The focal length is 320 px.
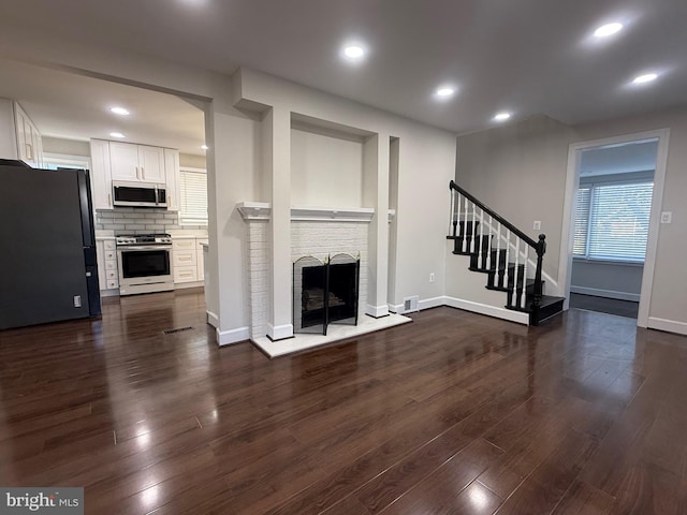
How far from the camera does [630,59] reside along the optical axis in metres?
2.54

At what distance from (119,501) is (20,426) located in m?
1.08

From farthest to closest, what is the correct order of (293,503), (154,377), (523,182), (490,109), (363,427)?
(523,182) > (490,109) > (154,377) > (363,427) > (293,503)

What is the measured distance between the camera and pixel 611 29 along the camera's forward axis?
216 centimetres

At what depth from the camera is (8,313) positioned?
350cm

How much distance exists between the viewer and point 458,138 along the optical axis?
571cm

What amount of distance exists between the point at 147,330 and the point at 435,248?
12.7 ft

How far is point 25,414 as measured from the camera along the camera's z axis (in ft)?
6.60

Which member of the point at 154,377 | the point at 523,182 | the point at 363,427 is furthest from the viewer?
the point at 523,182

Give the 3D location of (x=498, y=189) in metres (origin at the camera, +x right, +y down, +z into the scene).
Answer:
(2.51, -1.10, 5.10)

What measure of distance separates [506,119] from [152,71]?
156 inches

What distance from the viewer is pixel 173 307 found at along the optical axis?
462cm

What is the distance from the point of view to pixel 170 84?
9.04ft

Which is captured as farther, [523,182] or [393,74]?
[523,182]

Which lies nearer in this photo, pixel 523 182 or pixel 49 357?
pixel 49 357

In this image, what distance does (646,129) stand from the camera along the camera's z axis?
12.4 feet

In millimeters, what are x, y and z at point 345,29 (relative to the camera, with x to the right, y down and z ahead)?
(11, -1617, 2238)

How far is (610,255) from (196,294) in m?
7.71

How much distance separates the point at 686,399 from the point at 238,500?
9.97 feet

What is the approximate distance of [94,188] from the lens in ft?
16.9

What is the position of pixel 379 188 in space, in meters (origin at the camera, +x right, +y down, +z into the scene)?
(0.44, -0.86, 3.90)

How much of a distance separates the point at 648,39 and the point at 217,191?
11.7 ft

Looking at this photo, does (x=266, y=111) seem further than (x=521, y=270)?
No
